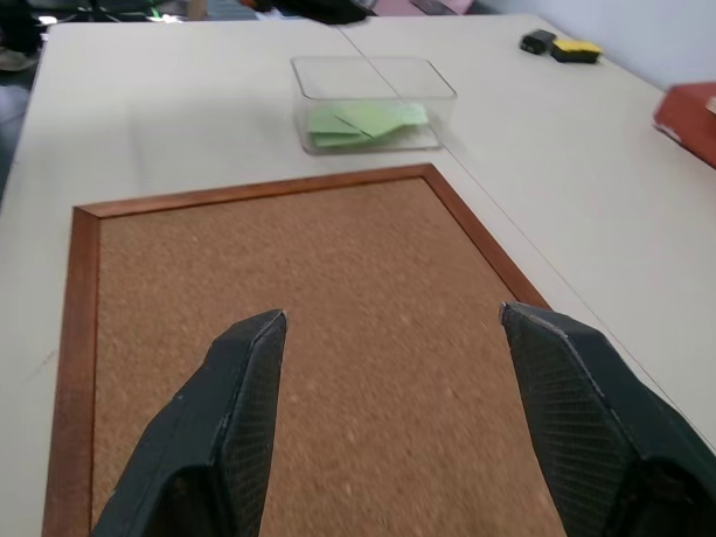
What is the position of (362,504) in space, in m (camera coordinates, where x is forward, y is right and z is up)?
(0.206, 0.002, -0.107)

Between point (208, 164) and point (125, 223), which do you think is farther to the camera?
point (208, 164)

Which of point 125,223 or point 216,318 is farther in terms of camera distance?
point 125,223

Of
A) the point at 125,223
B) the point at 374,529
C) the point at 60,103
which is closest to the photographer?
the point at 374,529

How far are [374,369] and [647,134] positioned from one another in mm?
490

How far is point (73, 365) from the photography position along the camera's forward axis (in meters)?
0.235

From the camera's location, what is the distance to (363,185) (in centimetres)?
38.9

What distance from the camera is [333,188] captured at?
382 mm

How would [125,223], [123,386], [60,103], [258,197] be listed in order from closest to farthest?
[123,386]
[125,223]
[258,197]
[60,103]

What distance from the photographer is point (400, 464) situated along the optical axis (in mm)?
221

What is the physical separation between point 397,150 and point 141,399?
31.9 cm

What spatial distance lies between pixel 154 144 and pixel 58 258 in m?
0.145

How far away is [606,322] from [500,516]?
0.177m

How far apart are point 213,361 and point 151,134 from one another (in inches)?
15.49

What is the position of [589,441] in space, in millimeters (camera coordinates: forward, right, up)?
(67, 34, -25)

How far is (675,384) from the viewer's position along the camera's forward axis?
298 millimetres

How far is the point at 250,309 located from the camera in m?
0.277

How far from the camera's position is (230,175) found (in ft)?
1.243

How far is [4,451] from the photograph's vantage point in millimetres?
211

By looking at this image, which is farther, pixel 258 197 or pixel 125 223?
pixel 258 197

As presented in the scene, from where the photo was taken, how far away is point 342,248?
32.6cm

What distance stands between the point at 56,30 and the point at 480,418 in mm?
622

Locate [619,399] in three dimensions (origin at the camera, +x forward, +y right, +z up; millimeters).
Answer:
(64, 37, -18)
